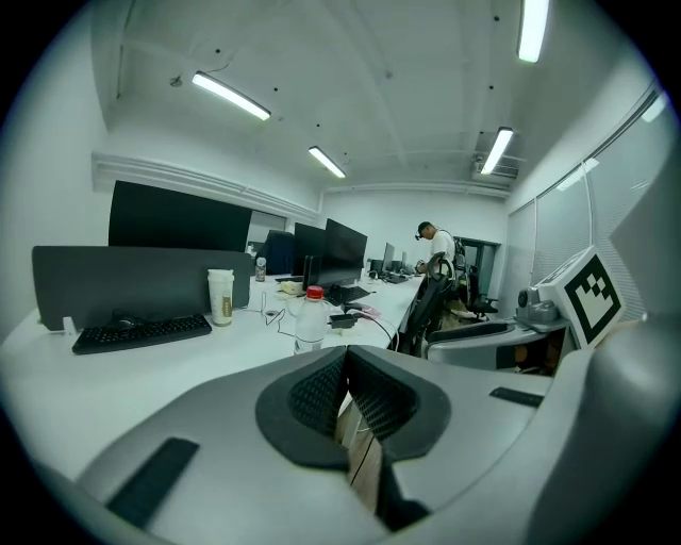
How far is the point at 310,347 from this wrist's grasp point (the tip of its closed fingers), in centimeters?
22.6

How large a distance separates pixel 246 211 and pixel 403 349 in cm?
113.8

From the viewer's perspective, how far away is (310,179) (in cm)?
409.9

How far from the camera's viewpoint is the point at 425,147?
104.87 inches

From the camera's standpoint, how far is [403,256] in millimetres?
3299

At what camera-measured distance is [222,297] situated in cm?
45.5

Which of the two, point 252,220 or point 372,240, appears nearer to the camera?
point 252,220

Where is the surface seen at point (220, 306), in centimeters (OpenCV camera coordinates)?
(-40.6, 11.9, 45.3)

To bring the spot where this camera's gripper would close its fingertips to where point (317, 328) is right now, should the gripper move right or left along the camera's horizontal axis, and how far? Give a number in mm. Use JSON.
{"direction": "left", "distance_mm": 58}

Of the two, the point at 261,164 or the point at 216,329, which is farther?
the point at 261,164

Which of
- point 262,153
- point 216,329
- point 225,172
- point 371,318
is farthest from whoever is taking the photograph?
point 262,153

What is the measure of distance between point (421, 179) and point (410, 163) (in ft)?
1.61

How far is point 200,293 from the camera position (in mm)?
471

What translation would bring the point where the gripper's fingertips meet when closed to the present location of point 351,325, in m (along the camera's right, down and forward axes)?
(0.023, 0.152, 0.470)

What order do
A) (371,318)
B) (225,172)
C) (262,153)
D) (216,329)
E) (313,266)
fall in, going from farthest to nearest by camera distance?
(262,153) → (225,172) → (313,266) → (371,318) → (216,329)

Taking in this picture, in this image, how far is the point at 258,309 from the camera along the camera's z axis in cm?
67.6

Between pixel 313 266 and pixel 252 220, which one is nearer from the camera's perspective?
pixel 313 266

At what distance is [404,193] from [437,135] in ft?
5.05

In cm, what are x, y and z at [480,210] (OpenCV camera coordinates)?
(312.3, -136.8, 289.8)

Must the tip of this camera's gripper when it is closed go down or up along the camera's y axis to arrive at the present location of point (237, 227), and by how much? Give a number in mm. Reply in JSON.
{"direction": "up", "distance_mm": 259}

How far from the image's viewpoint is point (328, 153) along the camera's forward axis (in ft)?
10.96

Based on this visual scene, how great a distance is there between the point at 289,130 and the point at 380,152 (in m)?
2.00

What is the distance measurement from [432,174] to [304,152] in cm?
307.9

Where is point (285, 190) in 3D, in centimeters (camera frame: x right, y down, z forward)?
(-138.6, -193.1, 352.5)

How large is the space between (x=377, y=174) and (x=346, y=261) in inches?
149.96

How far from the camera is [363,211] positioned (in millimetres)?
4062

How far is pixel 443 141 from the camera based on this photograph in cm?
233.9
